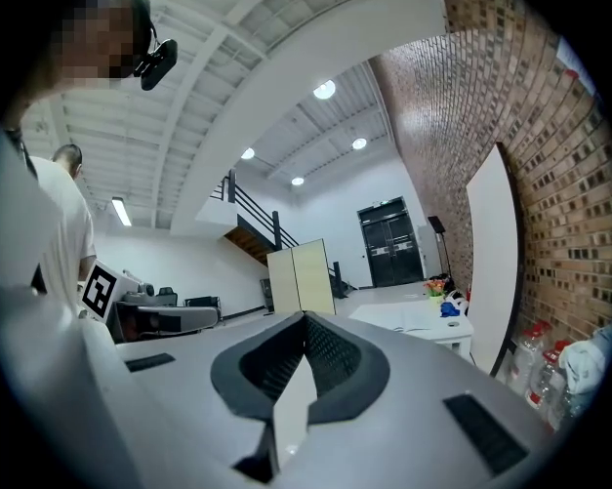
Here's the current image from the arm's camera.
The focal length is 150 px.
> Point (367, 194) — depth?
569.9 cm
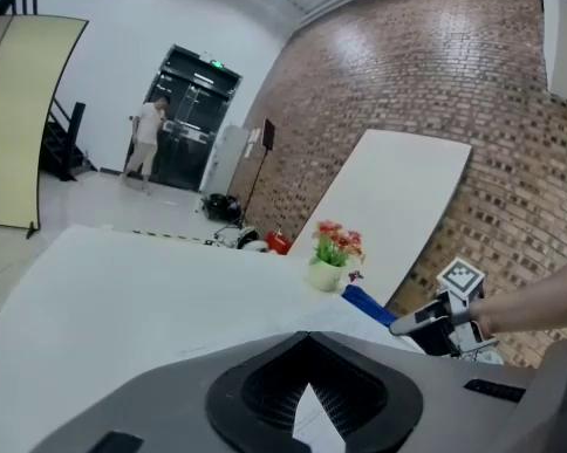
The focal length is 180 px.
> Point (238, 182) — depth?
373.3 cm
